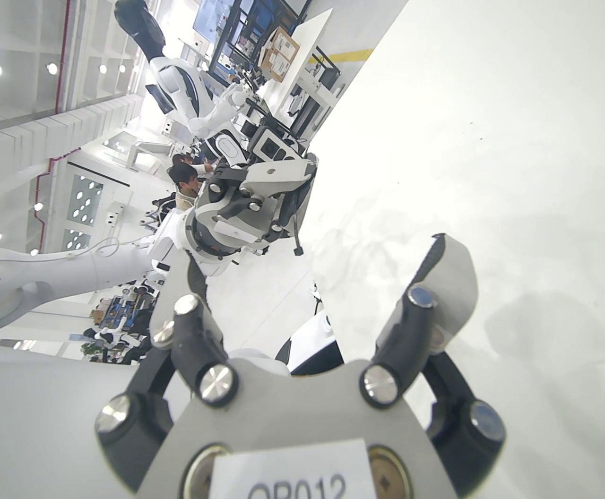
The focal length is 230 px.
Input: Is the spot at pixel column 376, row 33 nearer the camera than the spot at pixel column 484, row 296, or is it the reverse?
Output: The spot at pixel column 484, row 296.
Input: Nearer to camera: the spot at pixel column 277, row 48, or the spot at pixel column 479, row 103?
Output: The spot at pixel column 479, row 103.
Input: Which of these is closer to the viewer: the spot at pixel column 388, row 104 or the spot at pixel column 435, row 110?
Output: The spot at pixel column 435, row 110.
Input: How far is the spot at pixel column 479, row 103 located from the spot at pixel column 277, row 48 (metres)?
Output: 1.496 metres.
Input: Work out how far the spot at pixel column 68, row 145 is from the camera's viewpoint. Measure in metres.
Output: 3.925 metres.
